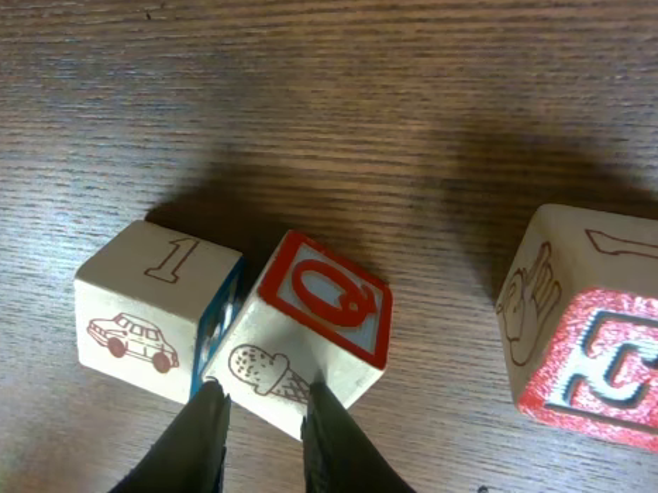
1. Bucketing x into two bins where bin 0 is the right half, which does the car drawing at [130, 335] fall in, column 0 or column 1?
column 1
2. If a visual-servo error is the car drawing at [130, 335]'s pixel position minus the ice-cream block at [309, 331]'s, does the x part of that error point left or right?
left
